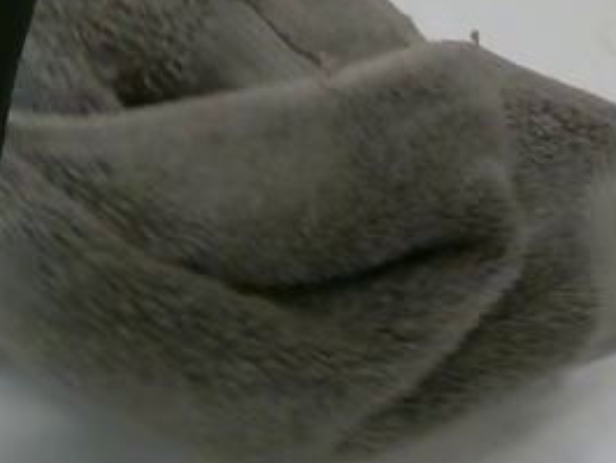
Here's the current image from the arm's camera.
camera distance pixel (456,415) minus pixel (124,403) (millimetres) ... 39
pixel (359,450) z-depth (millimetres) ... 211
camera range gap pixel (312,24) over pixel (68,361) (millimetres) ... 130
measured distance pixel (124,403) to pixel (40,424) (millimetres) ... 15
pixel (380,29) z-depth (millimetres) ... 325
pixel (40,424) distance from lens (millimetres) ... 187
